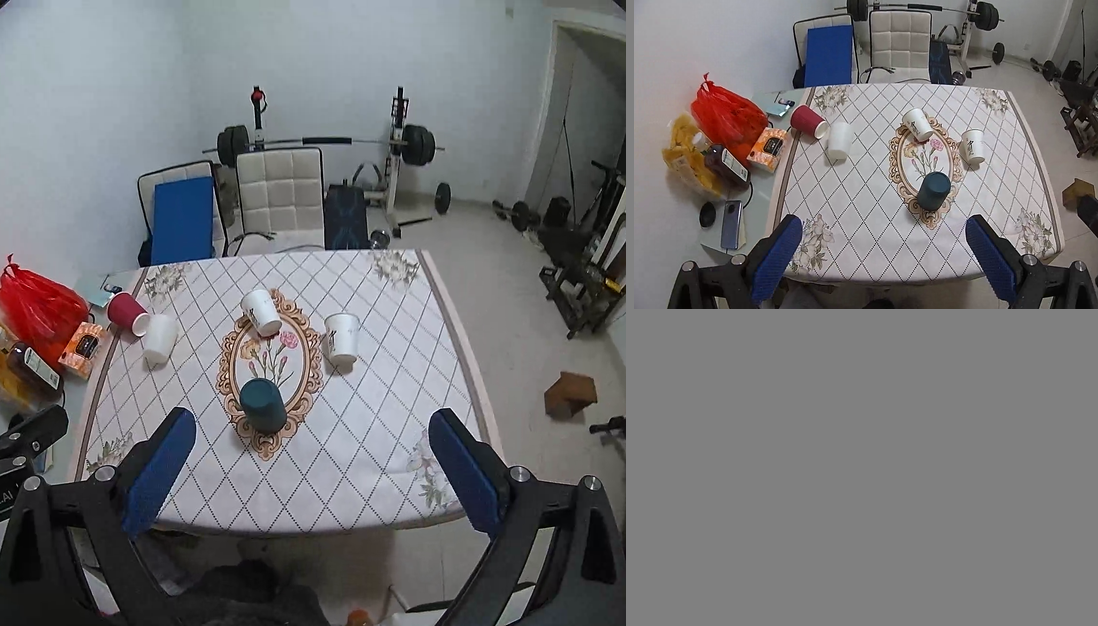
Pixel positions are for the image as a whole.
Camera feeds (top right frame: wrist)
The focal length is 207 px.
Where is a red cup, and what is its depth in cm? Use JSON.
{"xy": [808, 121], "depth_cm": 61.7}
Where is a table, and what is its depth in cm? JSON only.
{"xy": [1046, 197], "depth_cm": 51.5}
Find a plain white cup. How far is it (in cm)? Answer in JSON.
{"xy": [840, 140], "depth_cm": 58.1}
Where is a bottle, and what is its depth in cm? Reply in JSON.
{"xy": [726, 165], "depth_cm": 45.7}
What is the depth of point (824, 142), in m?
0.653
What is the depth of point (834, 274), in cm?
43.5
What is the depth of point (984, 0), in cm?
165.7
